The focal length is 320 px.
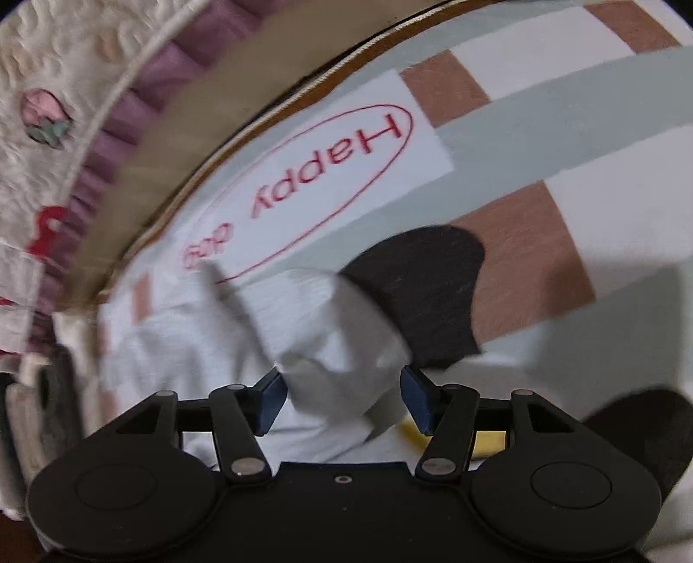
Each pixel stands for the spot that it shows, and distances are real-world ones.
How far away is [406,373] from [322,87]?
24.8cm

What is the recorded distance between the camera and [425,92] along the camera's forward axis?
0.615 ft

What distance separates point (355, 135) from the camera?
0.707 ft

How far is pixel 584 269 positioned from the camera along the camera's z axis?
5.17 inches

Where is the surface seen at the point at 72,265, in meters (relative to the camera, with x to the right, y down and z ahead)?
(-0.478, -0.060, 0.414)

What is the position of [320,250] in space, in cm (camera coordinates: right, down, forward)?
(-1.7, -3.4, 22.1)

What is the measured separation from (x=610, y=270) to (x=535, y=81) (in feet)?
0.42

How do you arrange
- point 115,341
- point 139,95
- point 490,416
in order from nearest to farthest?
1. point 490,416
2. point 139,95
3. point 115,341

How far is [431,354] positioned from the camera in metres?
0.17

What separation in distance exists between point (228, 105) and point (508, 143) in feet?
0.85

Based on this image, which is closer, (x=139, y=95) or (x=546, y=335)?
(x=546, y=335)

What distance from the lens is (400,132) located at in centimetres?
19.6

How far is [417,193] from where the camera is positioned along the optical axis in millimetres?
186

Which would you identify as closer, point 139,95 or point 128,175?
point 139,95

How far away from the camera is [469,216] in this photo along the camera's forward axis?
0.551 feet

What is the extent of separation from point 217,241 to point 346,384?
20.9cm

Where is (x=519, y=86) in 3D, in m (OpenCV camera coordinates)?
(0.111, -0.136, 0.151)

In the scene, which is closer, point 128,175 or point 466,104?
point 466,104

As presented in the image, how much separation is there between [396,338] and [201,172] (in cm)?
30.0

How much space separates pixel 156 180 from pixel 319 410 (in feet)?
1.14

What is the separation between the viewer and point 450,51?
0.582 ft

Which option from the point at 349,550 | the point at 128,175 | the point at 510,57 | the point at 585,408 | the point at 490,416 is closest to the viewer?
the point at 349,550

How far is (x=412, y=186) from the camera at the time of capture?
0.19 meters
